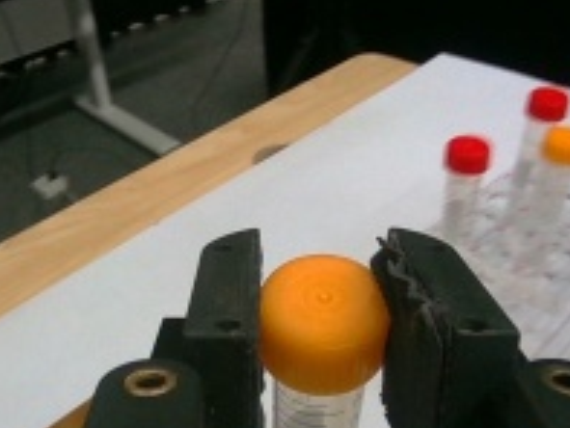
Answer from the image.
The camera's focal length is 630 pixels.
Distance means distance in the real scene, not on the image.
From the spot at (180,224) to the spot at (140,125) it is 141.5 centimeters.
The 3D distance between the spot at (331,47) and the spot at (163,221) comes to 127.1 centimeters.
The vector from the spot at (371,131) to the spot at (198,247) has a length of 21.0 centimeters.
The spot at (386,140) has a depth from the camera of 55.6 centimeters.
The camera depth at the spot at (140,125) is 181.5 centimeters.
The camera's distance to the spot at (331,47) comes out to 164.6 centimeters.
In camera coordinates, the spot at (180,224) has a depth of 46.5 centimeters.
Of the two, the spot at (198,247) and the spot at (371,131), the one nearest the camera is the spot at (198,247).
